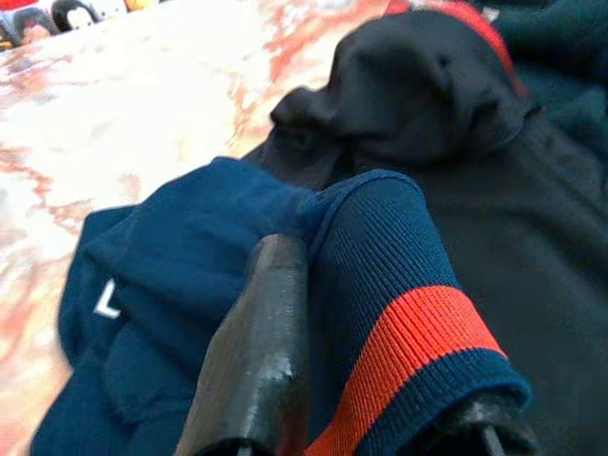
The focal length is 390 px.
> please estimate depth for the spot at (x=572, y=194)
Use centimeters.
17.4 cm.
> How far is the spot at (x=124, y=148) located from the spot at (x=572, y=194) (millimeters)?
316 mm.
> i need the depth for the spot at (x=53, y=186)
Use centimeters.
29.7 cm.
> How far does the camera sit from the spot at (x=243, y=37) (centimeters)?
47.2 cm.
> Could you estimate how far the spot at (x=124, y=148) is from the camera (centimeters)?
32.2 cm.
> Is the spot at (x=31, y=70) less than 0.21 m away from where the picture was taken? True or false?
False.
